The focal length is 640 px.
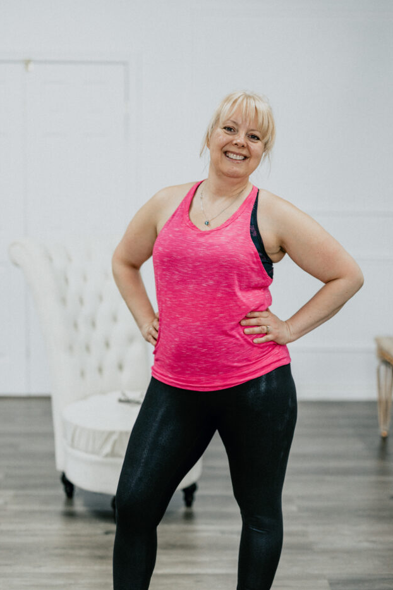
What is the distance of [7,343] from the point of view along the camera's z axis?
4256 millimetres

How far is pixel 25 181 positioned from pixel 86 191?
1.30 feet

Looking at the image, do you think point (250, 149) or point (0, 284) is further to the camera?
point (0, 284)

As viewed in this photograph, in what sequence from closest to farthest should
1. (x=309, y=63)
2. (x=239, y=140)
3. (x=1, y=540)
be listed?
(x=239, y=140)
(x=1, y=540)
(x=309, y=63)

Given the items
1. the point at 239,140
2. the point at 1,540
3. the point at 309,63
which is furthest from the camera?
the point at 309,63

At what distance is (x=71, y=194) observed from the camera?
418cm

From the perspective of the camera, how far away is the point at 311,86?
407 cm

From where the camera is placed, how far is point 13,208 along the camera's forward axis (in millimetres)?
4173

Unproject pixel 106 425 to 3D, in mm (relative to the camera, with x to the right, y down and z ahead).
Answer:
(-341, 492, 2414)

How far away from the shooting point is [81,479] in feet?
8.15

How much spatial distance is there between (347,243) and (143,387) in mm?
1961

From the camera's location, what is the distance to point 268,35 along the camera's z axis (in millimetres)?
4017

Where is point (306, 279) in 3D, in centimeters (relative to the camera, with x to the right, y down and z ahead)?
(72, -10, 421)

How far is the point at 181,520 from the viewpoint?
247 cm

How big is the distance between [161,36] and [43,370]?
2294mm

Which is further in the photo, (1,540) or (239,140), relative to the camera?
(1,540)

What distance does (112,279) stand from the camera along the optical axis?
9.41 feet

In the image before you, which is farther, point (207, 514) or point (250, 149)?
point (207, 514)

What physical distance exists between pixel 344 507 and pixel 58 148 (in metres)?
2.81

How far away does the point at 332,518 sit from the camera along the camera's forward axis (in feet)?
8.23

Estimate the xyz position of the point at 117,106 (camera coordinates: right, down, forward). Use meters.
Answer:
(-0.51, -1.21, 4.11)

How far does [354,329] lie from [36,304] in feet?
7.72

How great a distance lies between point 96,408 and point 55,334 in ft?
1.16
